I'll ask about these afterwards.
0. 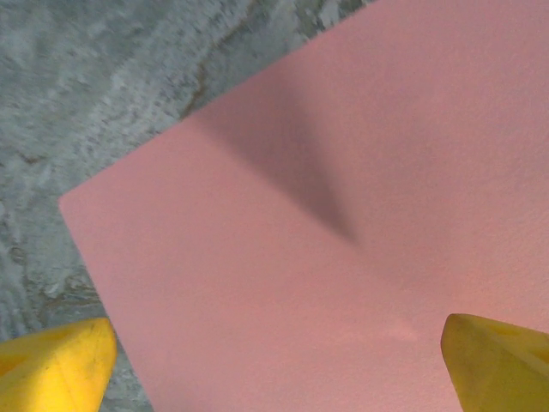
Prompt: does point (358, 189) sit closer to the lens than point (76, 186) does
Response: yes

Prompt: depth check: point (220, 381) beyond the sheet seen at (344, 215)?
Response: yes

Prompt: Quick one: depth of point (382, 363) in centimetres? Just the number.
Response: 11.5

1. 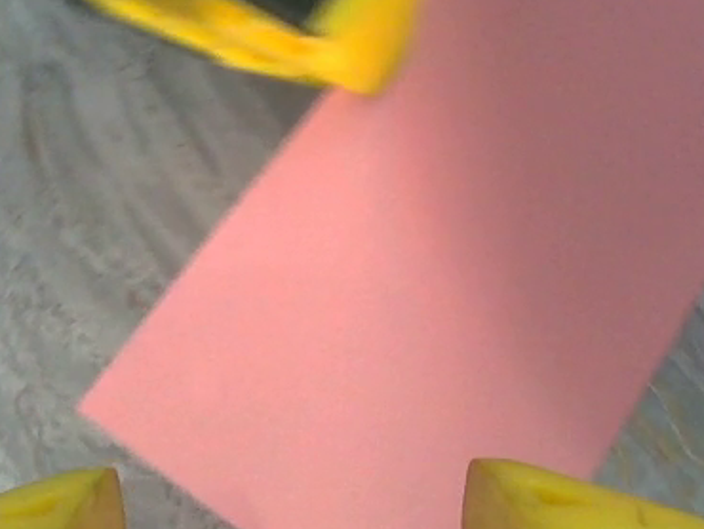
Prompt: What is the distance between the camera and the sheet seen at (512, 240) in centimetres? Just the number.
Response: 18.0

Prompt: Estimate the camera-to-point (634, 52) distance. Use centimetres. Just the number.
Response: 18.9

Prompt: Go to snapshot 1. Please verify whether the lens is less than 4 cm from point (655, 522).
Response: no

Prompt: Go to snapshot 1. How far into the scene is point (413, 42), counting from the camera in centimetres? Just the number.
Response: 17.1

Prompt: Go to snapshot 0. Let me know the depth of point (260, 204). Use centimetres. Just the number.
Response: 11.9

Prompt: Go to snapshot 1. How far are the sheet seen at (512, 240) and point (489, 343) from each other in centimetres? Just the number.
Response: 2.6

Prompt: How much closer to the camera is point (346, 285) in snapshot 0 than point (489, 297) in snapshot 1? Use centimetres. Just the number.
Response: 6.2

